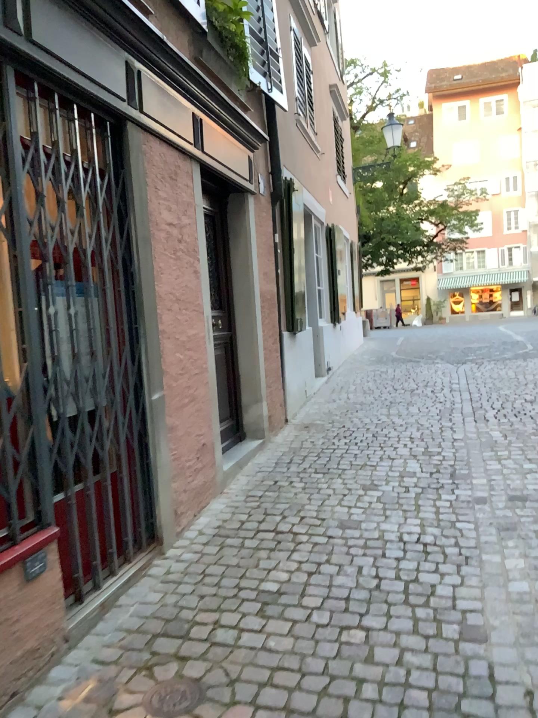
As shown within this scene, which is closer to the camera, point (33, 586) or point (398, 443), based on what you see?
point (33, 586)

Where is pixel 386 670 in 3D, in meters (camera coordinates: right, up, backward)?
(0.40, -1.07, -2.01)

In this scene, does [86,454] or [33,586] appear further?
[86,454]

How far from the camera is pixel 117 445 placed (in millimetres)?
2770

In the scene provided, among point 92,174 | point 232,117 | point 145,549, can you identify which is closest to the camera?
point 92,174

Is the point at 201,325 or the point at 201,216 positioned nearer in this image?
the point at 201,325

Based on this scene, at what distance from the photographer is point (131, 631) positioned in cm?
231

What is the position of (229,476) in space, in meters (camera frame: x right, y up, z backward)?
(-0.26, -0.86, -4.09)

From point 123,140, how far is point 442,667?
2.64m

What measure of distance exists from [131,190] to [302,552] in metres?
1.96

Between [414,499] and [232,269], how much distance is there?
7.57 ft

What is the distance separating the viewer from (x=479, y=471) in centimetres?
388

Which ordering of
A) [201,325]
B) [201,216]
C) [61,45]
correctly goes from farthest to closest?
[201,216]
[201,325]
[61,45]

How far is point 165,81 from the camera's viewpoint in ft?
10.6

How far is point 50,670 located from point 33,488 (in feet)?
2.05

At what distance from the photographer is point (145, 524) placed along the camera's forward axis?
3.05 meters

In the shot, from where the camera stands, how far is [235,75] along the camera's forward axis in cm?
452

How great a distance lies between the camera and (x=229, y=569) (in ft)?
9.11

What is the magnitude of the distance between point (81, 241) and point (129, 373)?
0.68 metres

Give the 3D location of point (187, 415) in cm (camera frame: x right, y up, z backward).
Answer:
(-46, -37, -344)

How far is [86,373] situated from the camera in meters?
2.59

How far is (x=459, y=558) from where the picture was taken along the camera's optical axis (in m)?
2.74

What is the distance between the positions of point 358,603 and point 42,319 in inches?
66.3
